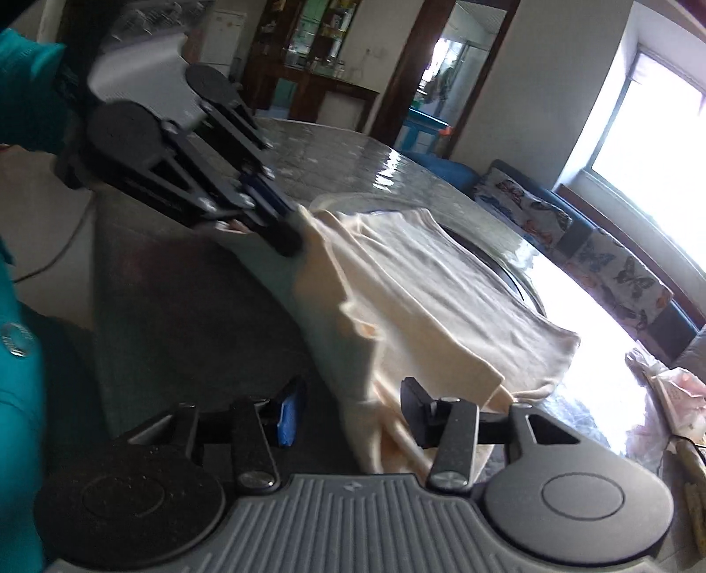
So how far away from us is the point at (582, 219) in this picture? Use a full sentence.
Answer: The point at (582, 219) sits 60.1in from the camera.
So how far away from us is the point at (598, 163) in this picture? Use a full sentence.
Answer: The point at (598, 163) sits 76.6in from the camera.
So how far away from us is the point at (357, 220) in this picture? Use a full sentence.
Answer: The point at (357, 220) sits 13.8in from the camera.
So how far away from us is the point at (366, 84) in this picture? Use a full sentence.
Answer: The point at (366, 84) sits 100.3in from the camera.
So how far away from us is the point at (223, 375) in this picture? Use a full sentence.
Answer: The point at (223, 375) sits 6.6in from the camera.
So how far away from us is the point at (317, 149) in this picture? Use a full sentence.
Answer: The point at (317, 149) sits 22.7in from the camera.
